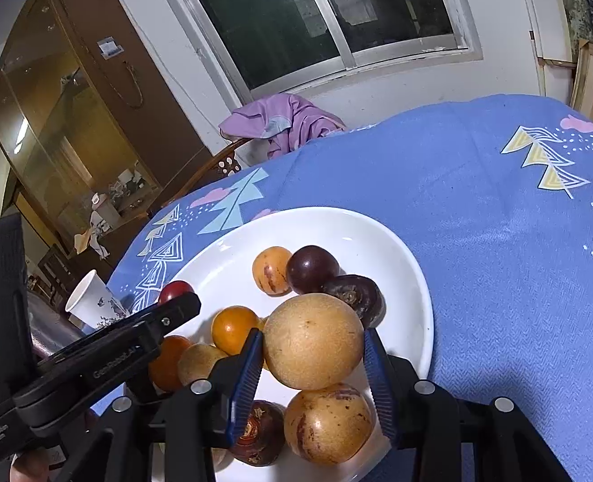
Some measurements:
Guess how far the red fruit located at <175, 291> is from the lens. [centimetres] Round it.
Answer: 19 cm
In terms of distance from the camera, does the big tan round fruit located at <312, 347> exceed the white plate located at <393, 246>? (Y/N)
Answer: N
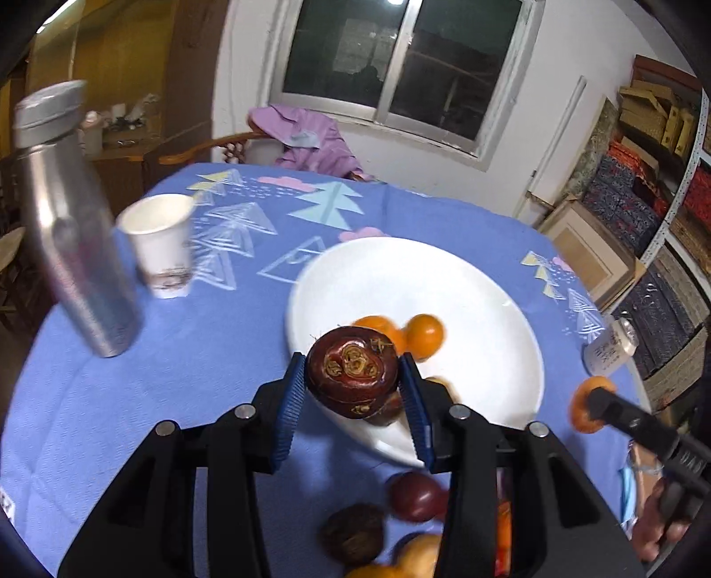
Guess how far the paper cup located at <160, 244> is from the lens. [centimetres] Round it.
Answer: 18 cm
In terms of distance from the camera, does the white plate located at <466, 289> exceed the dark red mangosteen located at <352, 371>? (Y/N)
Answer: Y
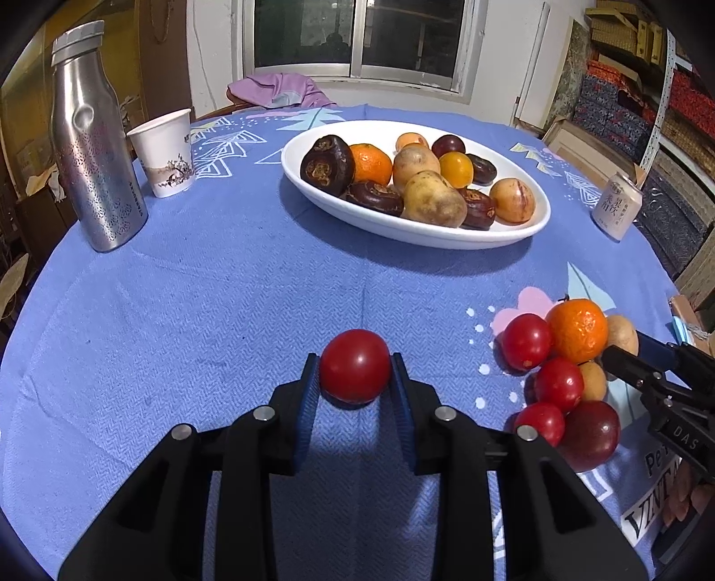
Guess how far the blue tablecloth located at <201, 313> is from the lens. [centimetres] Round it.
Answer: 14 cm
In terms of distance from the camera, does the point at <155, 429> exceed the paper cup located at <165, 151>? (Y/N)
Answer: N
